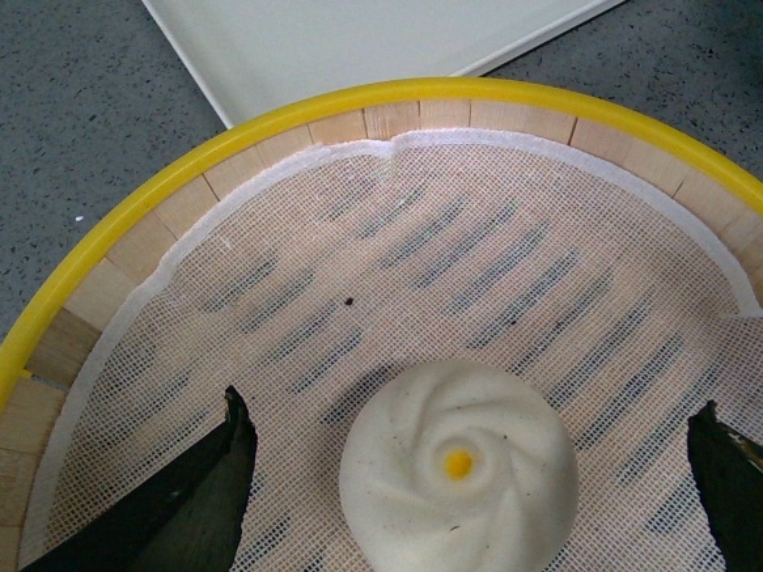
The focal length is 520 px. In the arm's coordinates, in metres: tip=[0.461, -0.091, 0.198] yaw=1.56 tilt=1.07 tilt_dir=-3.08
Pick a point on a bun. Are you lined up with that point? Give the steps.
Bun: pixel (458, 479)
Going straight down, the gripper lands at: (465, 450)
Offset right in the image ≈ -0.002 m
Offset up in the image ≈ -0.006 m
Image right, in the arm's axes = (cos(yaw), sin(yaw)) = (cos(1.56), sin(1.56)) = (0.011, 1.000)
Image up, in the arm's axes = (-sin(yaw), cos(yaw)) = (-1.000, 0.011)
Move = offset right × image right + offset up × image up = -0.002 × (0.011, 1.000) + (-0.006) × (-1.000, 0.011) = (0.006, -0.002) m
New position = tip + move = (0.461, -0.091) + (0.006, -0.002) = (0.467, -0.093) m
Distance to move = √(0.006² + (-0.002)²) = 0.006 m
Lined up (within 0.02 m)? 0.006 < 0.02, so yes
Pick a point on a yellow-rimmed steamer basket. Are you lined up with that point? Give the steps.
Yellow-rimmed steamer basket: pixel (550, 104)
Going straight down, the gripper lands at: (465, 450)
Offset right in the image ≈ 0.029 m
Offset up in the image ≈ 0.100 m
Image right, in the arm's axes = (cos(yaw), sin(yaw)) = (cos(1.56), sin(1.56)) = (0.011, 1.000)
Image up, in the arm's axes = (-sin(yaw), cos(yaw)) = (-1.000, 0.011)
Move = offset right × image right + offset up × image up = 0.029 × (0.011, 1.000) + 0.100 × (-1.000, 0.011) = (-0.100, 0.030) m
New position = tip + move = (0.461, -0.091) + (-0.100, 0.030) = (0.361, -0.061) m
Distance to move = √((-0.100)² + 0.030²) = 0.104 m
Lined up (within 0.02 m)? 0.104 ≥ 0.02, so no
